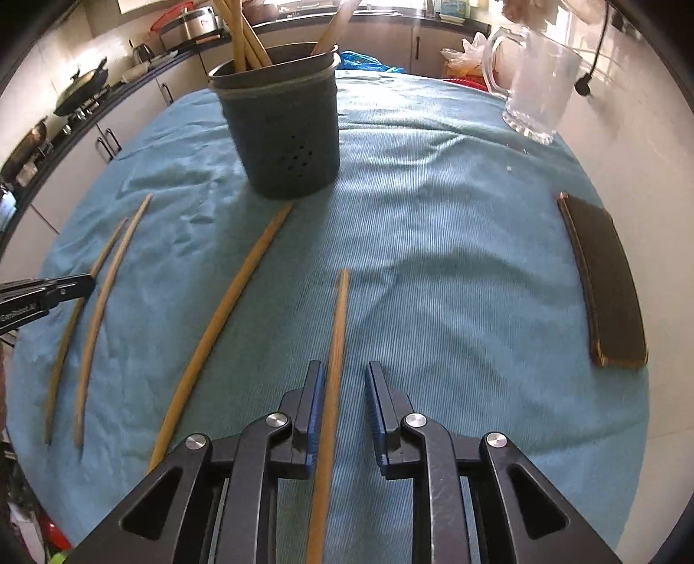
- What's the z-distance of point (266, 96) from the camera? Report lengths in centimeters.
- Approx. 11 centimeters.
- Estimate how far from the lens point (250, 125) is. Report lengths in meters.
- Approx. 0.13 meters.
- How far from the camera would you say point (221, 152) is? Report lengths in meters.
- Approx. 0.23 meters.
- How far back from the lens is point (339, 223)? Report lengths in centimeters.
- Approx. 17 centimeters.
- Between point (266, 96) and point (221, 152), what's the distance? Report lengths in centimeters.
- Approx. 15 centimeters.
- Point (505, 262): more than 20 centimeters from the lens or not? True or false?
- False.
